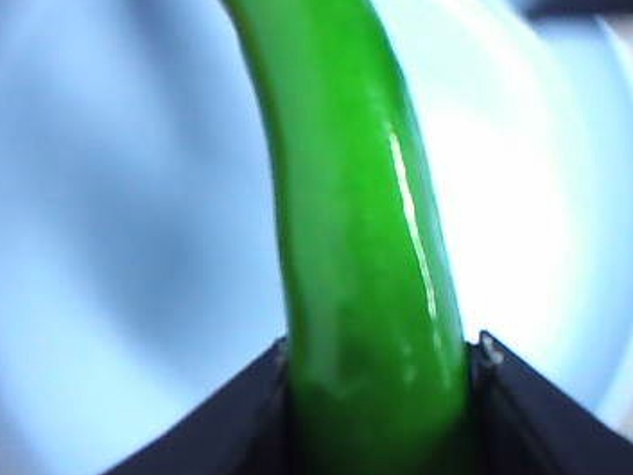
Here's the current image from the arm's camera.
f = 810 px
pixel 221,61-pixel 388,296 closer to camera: pixel 388,296
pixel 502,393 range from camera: 11 cm
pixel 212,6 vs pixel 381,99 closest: pixel 381,99
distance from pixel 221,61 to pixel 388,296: 22 cm
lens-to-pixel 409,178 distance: 11 cm
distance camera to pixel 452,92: 34 cm
